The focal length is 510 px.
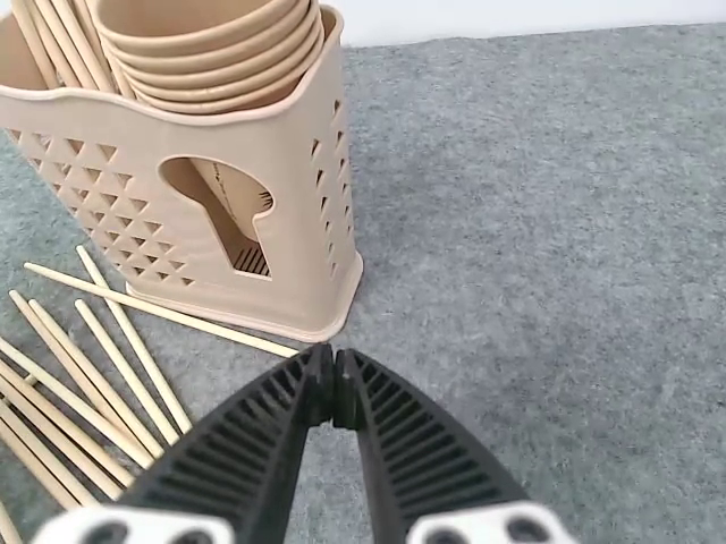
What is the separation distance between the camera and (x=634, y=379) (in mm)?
274

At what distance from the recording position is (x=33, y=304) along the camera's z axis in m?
0.317

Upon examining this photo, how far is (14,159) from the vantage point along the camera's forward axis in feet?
1.340

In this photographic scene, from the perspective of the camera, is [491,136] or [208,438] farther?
[491,136]

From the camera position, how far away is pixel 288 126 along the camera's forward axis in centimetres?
17.9

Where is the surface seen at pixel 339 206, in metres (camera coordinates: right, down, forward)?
(-0.017, -0.032, 0.252)

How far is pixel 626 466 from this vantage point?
0.248 metres

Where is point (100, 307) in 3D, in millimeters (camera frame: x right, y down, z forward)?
(-169, 22, 317)

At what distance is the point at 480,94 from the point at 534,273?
0.617 ft

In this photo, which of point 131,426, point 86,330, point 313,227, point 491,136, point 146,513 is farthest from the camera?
point 491,136

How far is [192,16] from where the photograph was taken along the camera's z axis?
20.3 centimetres

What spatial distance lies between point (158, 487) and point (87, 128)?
166 mm

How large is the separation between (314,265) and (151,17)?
0.121 m

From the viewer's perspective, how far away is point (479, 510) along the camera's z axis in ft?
0.253

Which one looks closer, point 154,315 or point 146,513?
point 146,513

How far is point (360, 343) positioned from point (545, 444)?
4.34 inches

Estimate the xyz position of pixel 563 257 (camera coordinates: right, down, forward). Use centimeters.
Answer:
(11.9, -0.9, 32.4)

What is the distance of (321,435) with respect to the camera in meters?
0.264

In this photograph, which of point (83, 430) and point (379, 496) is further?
point (83, 430)

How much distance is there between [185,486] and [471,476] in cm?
4.6

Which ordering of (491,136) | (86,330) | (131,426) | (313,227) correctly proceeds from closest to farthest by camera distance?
(313,227) → (131,426) → (86,330) → (491,136)

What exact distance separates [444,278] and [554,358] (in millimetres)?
79

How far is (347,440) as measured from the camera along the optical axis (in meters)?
0.261
